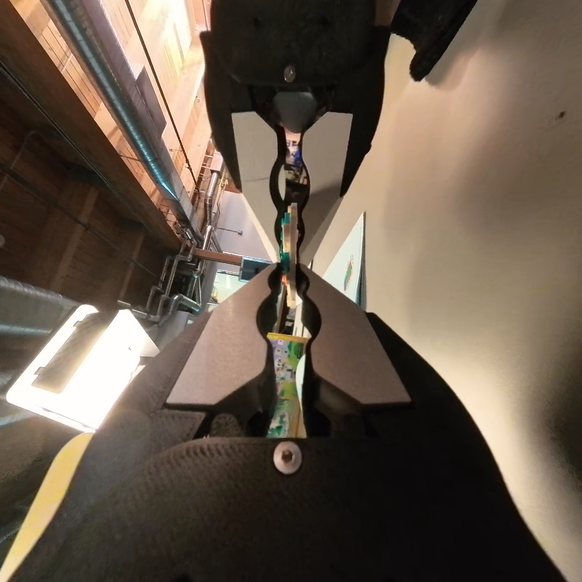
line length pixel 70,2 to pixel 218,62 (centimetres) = 303.7
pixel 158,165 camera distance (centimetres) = 333.3
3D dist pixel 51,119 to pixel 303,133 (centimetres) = 342.1
